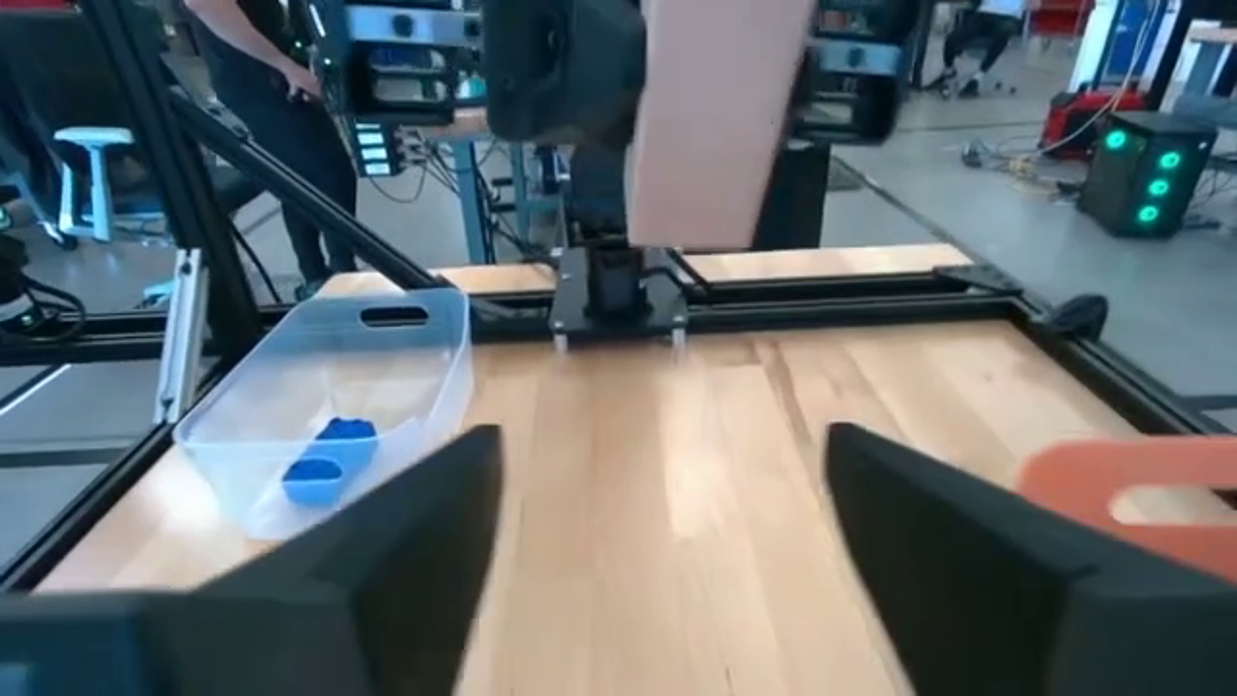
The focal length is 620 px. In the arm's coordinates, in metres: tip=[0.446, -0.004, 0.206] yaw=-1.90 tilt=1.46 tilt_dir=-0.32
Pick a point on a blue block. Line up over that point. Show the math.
Blue block: pixel (337, 457)
Going straight down, the gripper lands: below the picture
Offset right in the picture ≈ -0.177 m
Offset up in the picture ≈ 0.190 m
Picture right, in the arm's axes = (cos(yaw), sin(yaw)) = (cos(-1.90), sin(-1.90)) = (-0.323, -0.946)
Picture up, in the arm's axes = (-sin(yaw), cos(yaw)) = (0.946, -0.323)
Move = offset right × picture right + offset up × picture up = -0.177 × (-0.323, -0.946) + 0.190 × (0.946, -0.323) = (0.237, 0.106) m
Target = tip + move = (0.446, -0.004) + (0.237, 0.106) = (0.683, 0.102) m
Length of the move = √(0.237² + 0.106²) = 0.260 m
Lined up before the move (within 0.02 m)? 0.260 ≥ 0.02, so no
